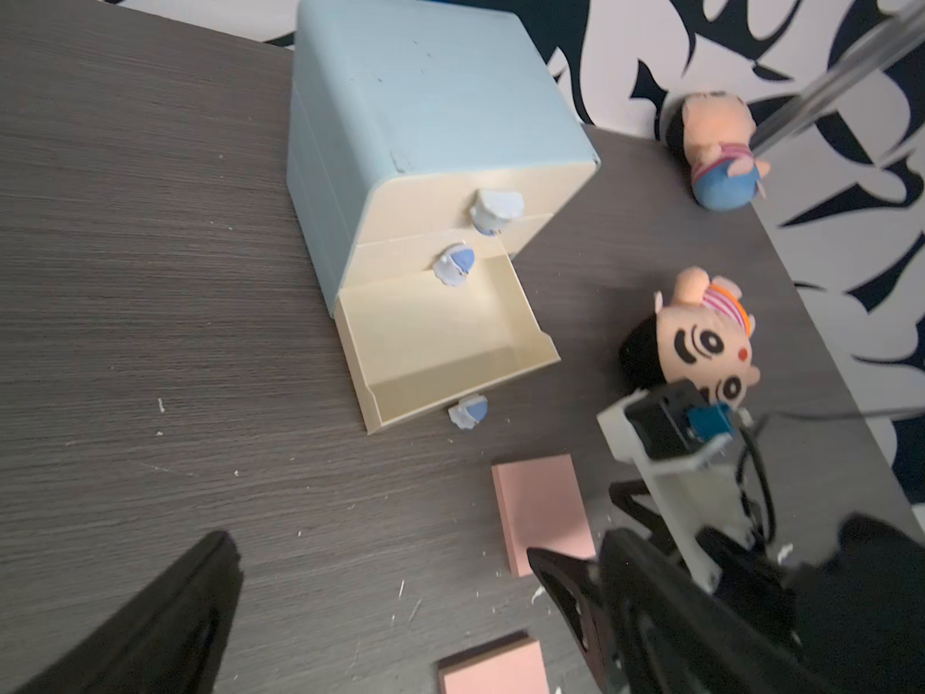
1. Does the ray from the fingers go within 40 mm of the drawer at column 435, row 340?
No.
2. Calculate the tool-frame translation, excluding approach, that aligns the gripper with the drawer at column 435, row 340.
To center the drawer at column 435, row 340 on the tool axis, the gripper moves 21 mm to the right and 72 mm down.
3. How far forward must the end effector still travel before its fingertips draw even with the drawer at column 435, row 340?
The remaining forward travel before the fingers are even with the drawer at column 435, row 340 is 241 mm.
